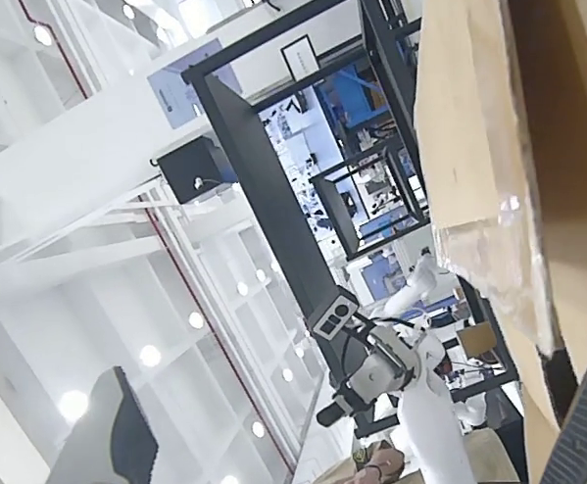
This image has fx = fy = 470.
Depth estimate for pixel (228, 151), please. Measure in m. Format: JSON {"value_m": 0.937}
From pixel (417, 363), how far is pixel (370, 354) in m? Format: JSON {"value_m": 0.072}
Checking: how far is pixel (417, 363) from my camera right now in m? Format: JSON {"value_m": 0.577}
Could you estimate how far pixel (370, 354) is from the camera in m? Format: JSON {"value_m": 0.552}
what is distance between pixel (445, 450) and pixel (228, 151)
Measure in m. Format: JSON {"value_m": 0.648}
